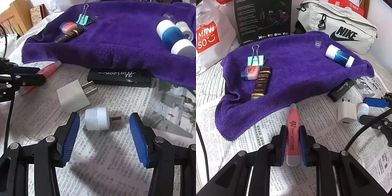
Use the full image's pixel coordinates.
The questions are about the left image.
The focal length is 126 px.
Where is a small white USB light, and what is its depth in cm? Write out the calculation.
Pixel: (97, 119)
Opposite edges: (102, 107), (103, 130)
Apparent span = √((103 − 102)² + (130 − 107)²) = 23 px
True span ≈ 2.2 cm
Depth = focal length × true span / apparent span = 126 × 2.2 / 23 = 12.1 cm
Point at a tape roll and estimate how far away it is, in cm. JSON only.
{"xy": [186, 30], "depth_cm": 15.9}
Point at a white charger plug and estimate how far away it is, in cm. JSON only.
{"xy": [72, 96], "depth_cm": 12.9}
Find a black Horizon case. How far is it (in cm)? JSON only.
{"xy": [118, 77], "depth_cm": 15.0}
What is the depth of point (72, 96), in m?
0.129
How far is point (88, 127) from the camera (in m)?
0.114
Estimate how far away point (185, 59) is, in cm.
11.4
